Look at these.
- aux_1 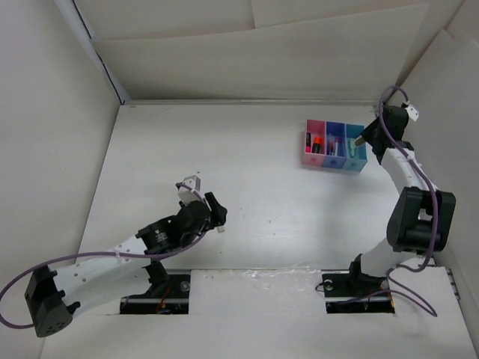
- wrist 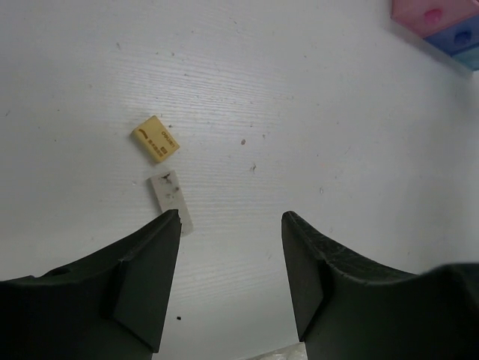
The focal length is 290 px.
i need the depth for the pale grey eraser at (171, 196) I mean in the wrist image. 0.234 m
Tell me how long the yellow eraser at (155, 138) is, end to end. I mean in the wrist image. 0.031 m
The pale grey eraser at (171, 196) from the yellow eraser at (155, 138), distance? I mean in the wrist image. 0.047 m
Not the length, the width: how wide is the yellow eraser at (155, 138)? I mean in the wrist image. 0.022 m
